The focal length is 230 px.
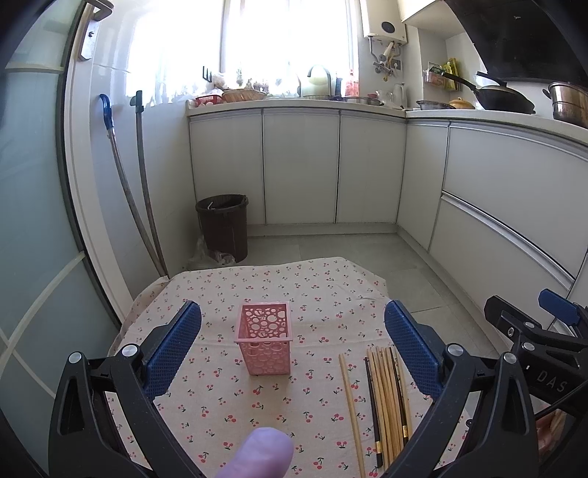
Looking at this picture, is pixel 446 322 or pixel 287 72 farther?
pixel 287 72

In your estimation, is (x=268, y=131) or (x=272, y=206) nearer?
(x=268, y=131)

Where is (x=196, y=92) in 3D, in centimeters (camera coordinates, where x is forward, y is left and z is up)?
(105.1, 58.0, 88.1)

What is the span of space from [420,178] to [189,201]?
1.216 m

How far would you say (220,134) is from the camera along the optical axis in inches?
41.30

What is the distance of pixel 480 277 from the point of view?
62.4 cm

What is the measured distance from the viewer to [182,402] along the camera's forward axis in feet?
0.825

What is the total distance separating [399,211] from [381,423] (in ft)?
4.132

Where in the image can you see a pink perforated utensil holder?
[264, 336]

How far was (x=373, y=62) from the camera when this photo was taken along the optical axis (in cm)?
128.8

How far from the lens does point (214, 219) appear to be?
3.161ft

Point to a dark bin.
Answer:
(224, 226)

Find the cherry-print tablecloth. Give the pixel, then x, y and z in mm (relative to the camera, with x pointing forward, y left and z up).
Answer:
(257, 286), at (519, 85, -108)

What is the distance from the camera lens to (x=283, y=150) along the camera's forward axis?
3.655ft

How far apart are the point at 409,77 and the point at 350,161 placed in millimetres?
1008

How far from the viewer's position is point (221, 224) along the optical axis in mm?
977

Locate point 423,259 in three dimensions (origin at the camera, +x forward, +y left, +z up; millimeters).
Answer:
(1098, -707, -104)

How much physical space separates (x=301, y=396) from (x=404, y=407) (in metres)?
0.160

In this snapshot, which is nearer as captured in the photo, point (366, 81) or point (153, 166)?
point (153, 166)

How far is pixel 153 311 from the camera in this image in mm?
430
